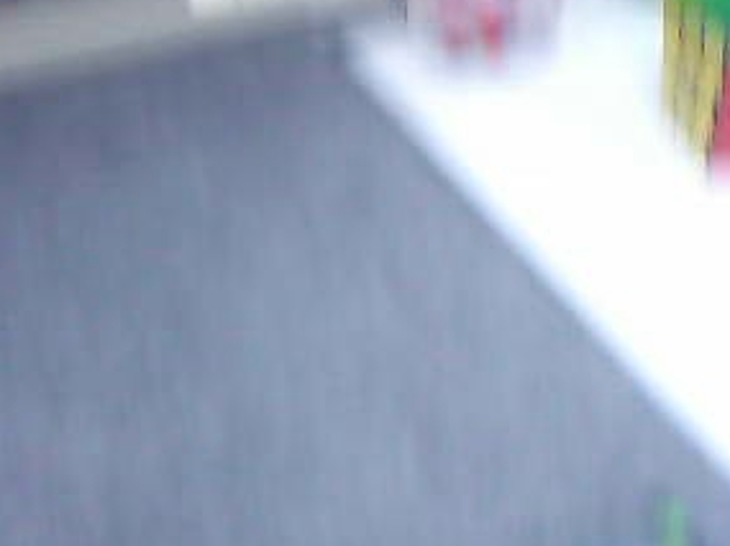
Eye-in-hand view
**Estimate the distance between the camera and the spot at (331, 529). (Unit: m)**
Somewhere near 0.291 metres.

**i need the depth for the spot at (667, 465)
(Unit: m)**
Roughly 0.298 metres from the viewpoint.

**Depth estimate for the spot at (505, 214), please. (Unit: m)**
I'd say 0.432 metres.

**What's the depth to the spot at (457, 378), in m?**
0.332 metres.

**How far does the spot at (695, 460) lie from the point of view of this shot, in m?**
Somewhere near 0.298 metres.

